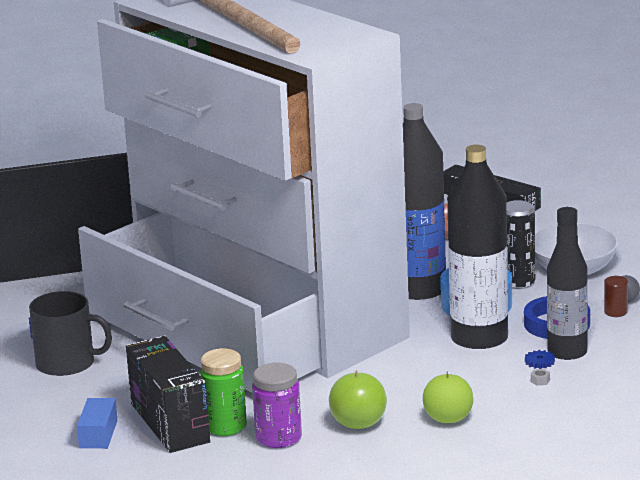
### Quick one: depth of the jar at (276, 405)? No need to be exact.
About 11 ft.

### What depth does the camera see the bottle at (423, 206) at? No need to be exact.
12 ft, roughly.

### From this vantage point, how far off is the point at (313, 253)? No need to be exact.
Its depth is about 11 ft.

